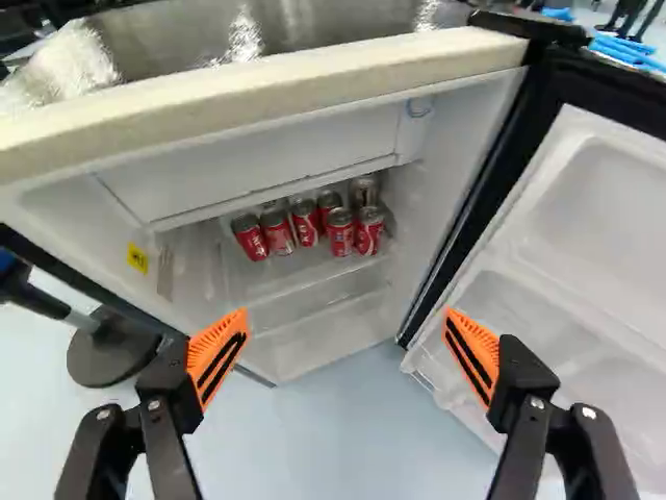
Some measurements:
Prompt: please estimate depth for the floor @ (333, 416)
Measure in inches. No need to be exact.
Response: 29 in

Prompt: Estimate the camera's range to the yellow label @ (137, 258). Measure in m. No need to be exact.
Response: 0.27 m

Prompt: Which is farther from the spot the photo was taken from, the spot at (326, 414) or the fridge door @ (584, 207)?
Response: the spot at (326, 414)

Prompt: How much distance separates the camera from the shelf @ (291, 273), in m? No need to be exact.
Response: 0.54 m

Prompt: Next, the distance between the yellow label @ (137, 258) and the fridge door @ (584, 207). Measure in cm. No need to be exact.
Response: 46 cm

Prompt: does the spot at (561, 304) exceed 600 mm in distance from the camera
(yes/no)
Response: no

